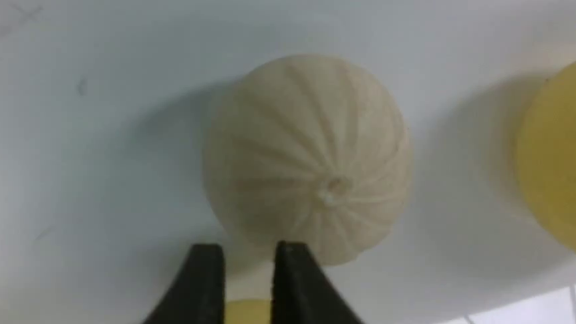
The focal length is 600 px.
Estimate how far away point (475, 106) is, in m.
0.168
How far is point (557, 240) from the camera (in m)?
0.158
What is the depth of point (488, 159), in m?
0.171
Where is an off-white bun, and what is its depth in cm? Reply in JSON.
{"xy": [308, 155], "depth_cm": 12.9}
